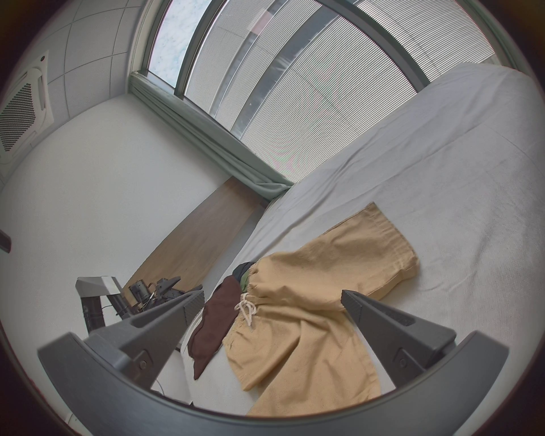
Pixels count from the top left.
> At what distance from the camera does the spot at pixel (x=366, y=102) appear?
approximately 0.73 m
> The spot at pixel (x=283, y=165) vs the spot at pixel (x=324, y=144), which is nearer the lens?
the spot at pixel (x=324, y=144)
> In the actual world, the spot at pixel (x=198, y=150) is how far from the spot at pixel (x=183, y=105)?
approximately 0.49 m
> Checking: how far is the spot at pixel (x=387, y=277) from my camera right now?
approximately 0.16 m
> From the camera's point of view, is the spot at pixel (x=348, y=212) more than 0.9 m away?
no
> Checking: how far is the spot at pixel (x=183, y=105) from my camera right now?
approximately 1.06 m
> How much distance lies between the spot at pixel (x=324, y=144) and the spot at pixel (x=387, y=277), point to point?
approximately 1.12 m
